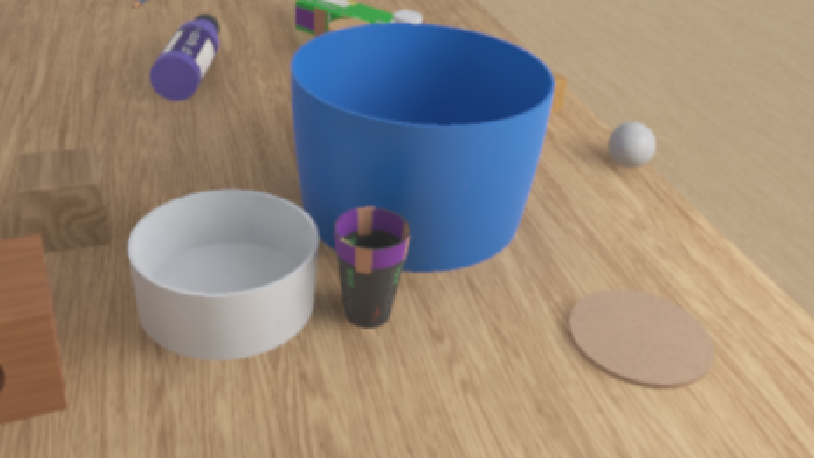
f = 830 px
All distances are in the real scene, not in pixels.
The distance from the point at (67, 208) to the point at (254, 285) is 14cm.
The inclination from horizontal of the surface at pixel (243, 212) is 88 deg.
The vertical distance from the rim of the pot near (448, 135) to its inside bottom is 11cm.
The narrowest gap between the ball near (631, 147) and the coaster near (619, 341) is 17cm.
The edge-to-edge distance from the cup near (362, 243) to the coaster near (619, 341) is 11cm.
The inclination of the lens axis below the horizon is 33 deg.
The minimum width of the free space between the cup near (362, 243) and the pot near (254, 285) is 1cm.
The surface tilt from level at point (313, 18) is 89 deg.
